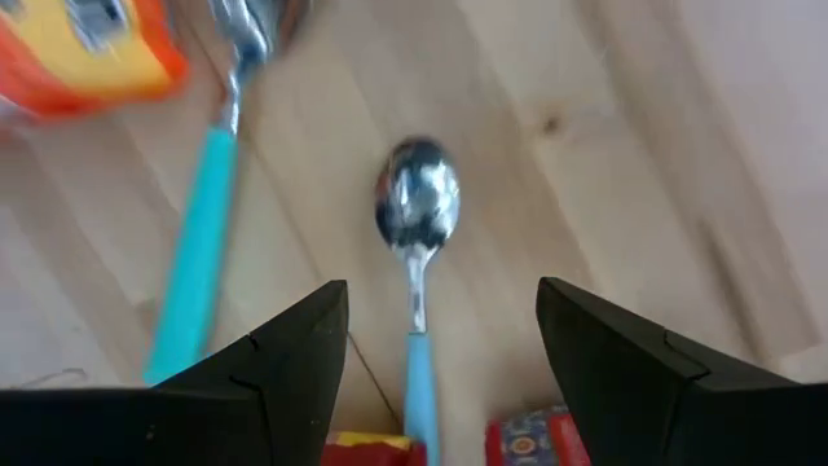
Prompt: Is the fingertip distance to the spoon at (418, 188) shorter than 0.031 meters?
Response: no

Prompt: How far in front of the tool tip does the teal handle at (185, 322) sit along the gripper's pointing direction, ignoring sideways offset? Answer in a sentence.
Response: To be level with the teal handle at (185, 322), the gripper must still advance 2.0 inches.

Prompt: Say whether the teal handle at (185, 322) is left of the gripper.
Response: yes

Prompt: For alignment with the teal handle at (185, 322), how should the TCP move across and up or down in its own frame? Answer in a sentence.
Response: The in-plane displacement from the gripper axis to the teal handle at (185, 322) amounts to 4.0 inches to the left and 1.5 inches down.

